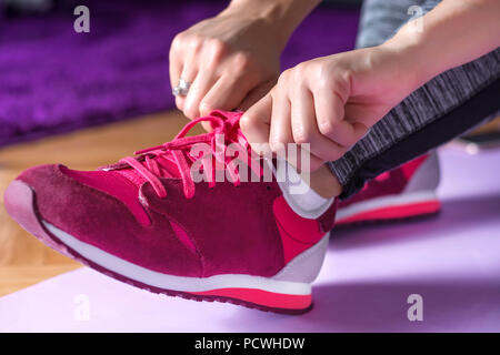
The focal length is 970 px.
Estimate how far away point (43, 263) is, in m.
0.906
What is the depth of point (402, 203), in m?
0.995
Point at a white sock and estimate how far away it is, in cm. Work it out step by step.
Location: (302, 195)
Edge pixels: (277, 176), (321, 213)
Size in the image = √((321 − 277)² + (213 − 176)²) = 57 px
Physical size ≈ 4.7 cm
Depth = focal length × physical size / size in the image = 970 × 4.7 / 57 = 80.0 cm
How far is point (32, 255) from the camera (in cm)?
92.6
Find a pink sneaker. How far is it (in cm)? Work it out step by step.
Location: (180, 224)
Edge pixels: (7, 191), (325, 253)
Size in the image = √((325 − 7)² + (253 − 191)²) = 324 px
Physical size ≈ 25.1 cm
Depth = focal length × physical size / size in the image = 970 × 25.1 / 324 = 75.1 cm
